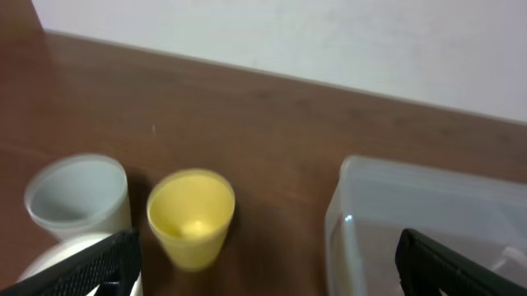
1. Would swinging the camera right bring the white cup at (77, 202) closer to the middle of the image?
No
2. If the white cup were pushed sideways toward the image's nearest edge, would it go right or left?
Left
